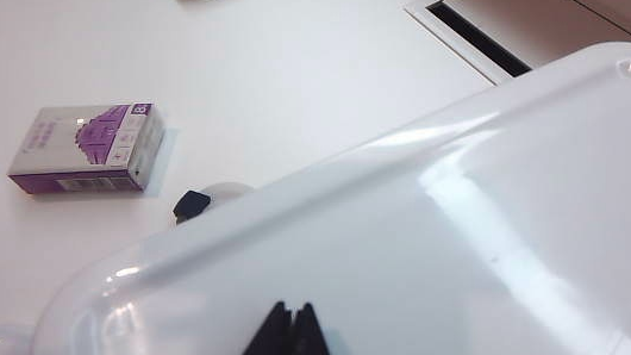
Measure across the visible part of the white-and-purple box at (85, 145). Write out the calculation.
Actual span ≈ 5.6 cm
Edges: (84, 106), (87, 190)
Span in the image = √((87 - 84)² + (190 - 106)²) = 84 px
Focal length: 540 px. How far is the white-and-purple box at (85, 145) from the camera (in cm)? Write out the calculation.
Distance = focal length × actual span / span in the image = 540 × 5.6 / 84 = 36.0 cm
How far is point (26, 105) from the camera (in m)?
0.402
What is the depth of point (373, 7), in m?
0.446
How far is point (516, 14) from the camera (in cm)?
42.4
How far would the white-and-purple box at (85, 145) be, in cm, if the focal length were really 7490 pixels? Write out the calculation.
Distance = focal length × actual span / span in the image = 7490 × 5.6 / 84 = 499.3 cm
